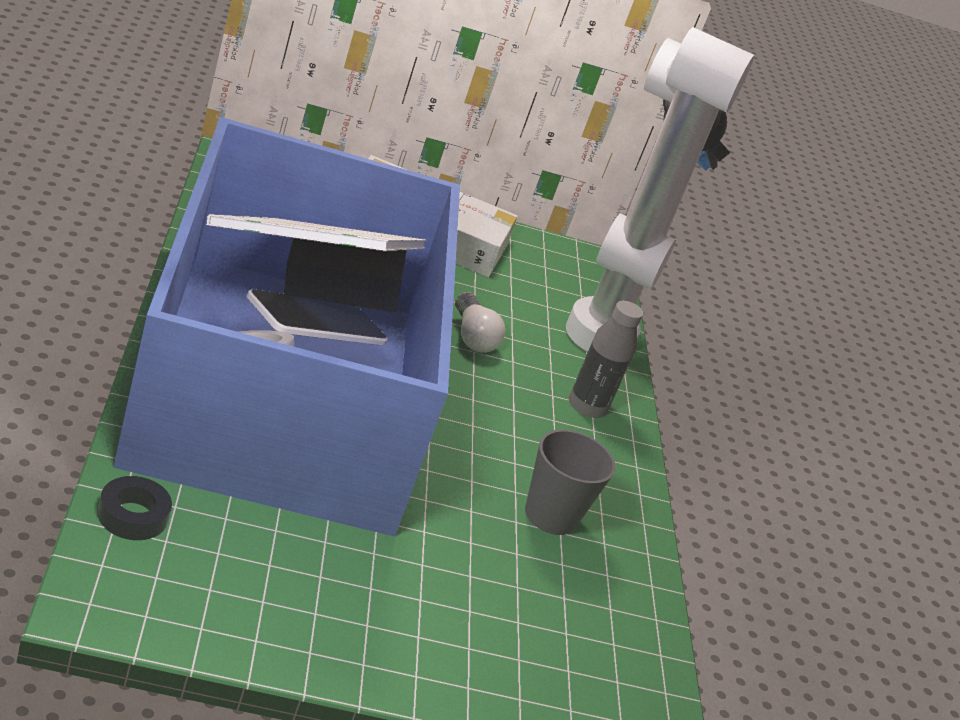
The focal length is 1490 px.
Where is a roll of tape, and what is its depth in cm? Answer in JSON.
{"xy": [131, 520], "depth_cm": 125.4}
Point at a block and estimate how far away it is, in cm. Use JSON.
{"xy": [345, 274], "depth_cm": 144.8}
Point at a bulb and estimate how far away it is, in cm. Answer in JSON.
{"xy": [479, 324], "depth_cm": 162.4}
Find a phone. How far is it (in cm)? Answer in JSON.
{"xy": [316, 318], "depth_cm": 145.2}
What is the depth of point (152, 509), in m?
1.27
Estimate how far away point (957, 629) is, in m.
2.87
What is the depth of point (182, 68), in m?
3.77
